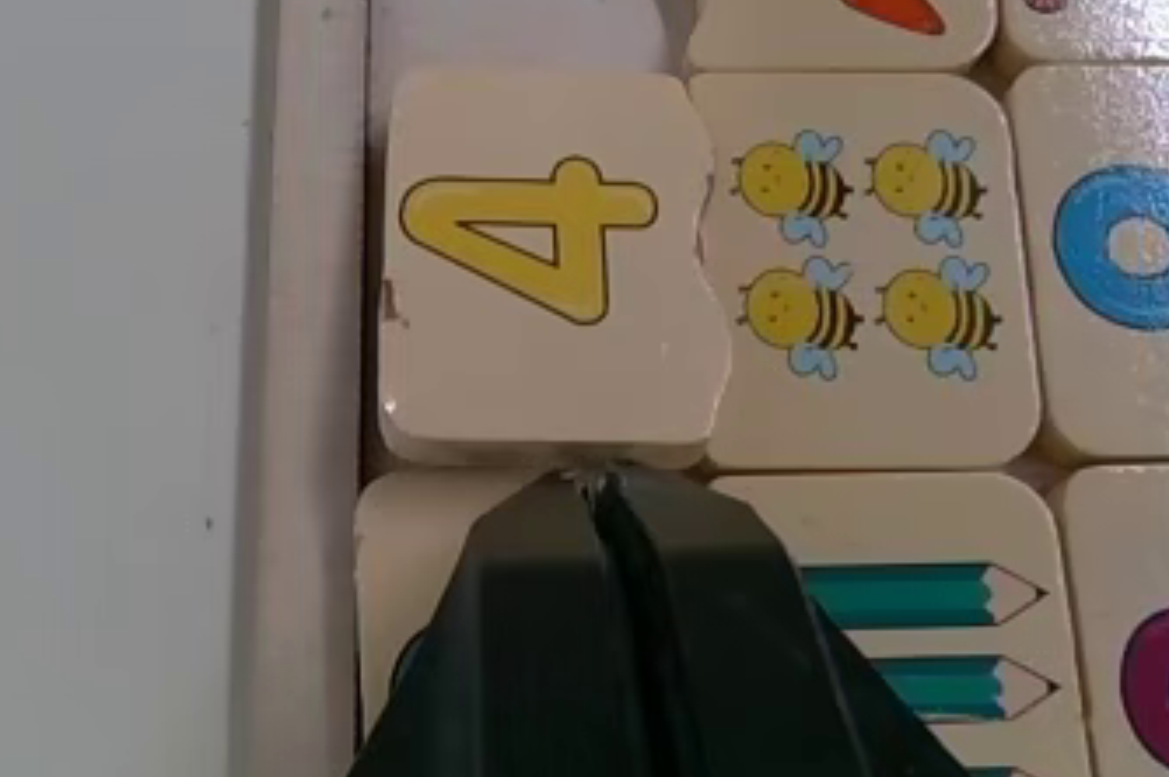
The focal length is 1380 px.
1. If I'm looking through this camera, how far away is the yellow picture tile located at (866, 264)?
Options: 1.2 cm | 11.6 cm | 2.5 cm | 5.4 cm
11.6 cm
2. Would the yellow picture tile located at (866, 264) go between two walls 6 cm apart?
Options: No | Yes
Yes
